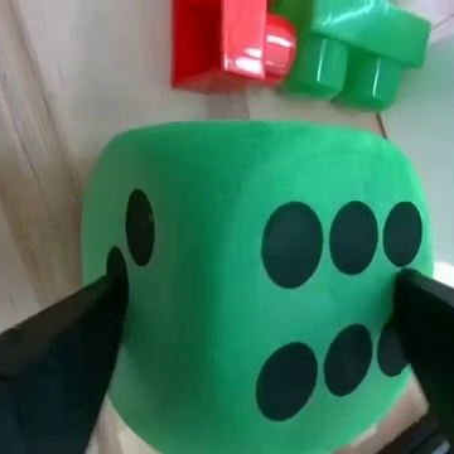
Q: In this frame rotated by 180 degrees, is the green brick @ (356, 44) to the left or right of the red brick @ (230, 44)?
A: Left.
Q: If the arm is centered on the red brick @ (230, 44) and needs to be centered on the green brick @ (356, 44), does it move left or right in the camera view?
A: Right.
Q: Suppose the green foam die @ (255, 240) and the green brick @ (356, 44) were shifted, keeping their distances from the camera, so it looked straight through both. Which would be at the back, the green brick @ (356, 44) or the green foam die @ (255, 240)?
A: The green brick.
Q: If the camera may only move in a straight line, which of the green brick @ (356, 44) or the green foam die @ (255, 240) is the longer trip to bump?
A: The green brick.
